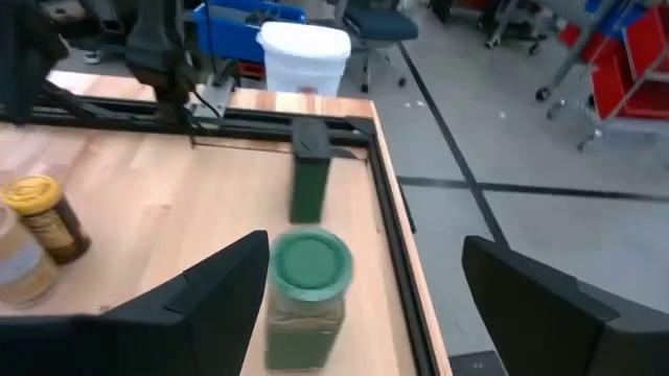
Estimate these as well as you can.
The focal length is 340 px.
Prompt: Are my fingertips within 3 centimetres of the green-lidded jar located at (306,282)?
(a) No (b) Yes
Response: a

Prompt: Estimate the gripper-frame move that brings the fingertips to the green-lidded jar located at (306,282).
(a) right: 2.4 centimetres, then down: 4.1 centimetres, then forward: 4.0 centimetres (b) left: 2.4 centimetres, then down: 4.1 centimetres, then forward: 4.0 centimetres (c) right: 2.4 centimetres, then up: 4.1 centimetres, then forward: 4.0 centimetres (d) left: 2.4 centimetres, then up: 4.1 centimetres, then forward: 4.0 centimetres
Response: b

